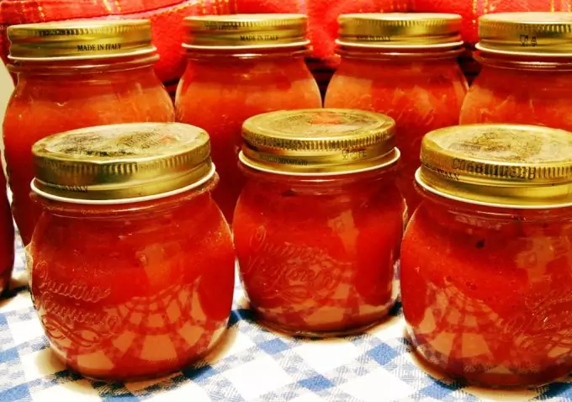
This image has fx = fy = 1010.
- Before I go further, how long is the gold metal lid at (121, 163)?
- About 6.8 cm
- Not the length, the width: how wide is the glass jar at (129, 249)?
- About 8.0 cm
